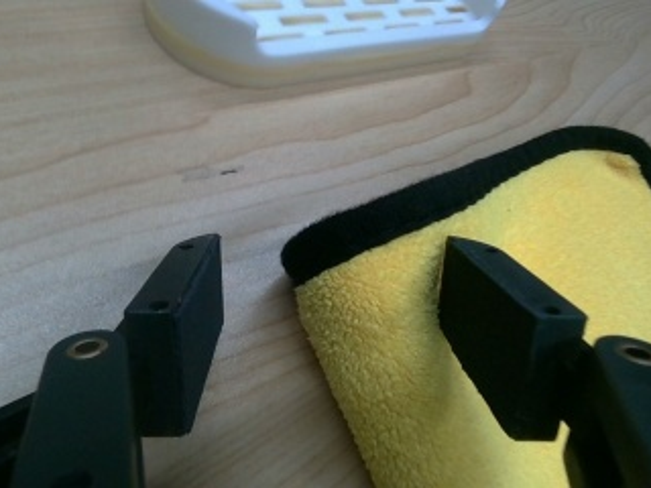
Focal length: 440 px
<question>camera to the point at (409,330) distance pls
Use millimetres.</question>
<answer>95 millimetres.</answer>
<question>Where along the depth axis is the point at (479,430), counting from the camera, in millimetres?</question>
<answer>93 millimetres.</answer>
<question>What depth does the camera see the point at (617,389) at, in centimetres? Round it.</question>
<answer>6 centimetres.</answer>
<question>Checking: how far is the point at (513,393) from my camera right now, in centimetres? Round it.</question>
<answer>7 centimetres.</answer>
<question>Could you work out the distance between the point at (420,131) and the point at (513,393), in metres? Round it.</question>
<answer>0.12 metres.</answer>
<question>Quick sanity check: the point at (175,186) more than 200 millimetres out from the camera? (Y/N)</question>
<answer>N.</answer>
